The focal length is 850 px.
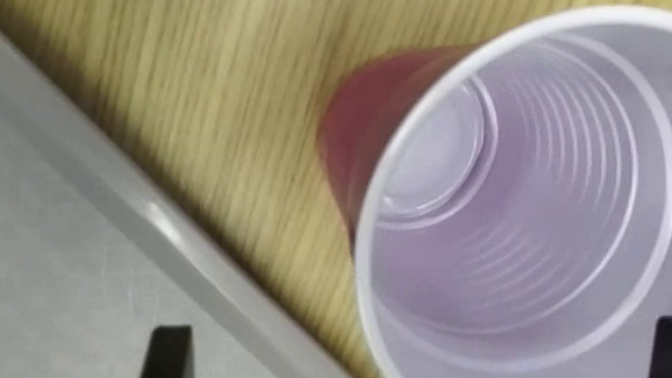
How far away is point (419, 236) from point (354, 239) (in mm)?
116

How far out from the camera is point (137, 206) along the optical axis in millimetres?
249

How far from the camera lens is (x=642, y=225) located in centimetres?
21.5

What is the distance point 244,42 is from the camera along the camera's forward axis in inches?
10.30

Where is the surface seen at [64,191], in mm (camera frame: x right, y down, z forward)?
(-83, 1, 256)

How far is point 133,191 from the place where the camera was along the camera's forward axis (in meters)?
0.247

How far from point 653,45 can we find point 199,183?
142 millimetres

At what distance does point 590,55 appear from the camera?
0.666 ft

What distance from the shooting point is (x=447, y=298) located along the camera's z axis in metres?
0.239

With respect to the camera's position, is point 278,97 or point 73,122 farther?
point 278,97

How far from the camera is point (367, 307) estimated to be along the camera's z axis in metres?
0.162

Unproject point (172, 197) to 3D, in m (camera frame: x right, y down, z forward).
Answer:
(-0.052, 0.003, 0.267)

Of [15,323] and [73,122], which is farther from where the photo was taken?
[15,323]

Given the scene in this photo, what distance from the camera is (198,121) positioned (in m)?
0.264

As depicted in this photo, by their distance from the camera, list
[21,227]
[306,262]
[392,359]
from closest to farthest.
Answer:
[392,359] → [21,227] → [306,262]

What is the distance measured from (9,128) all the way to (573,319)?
0.166 m

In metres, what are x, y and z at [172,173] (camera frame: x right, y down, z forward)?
(-0.051, -0.005, 0.265)

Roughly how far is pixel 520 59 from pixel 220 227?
10.4 centimetres

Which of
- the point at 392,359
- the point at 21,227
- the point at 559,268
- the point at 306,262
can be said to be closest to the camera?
the point at 392,359

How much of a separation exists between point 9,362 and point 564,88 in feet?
0.613

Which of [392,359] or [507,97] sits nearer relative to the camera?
[392,359]

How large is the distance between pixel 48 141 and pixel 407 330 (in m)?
0.118

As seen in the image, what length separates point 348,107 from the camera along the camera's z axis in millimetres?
236
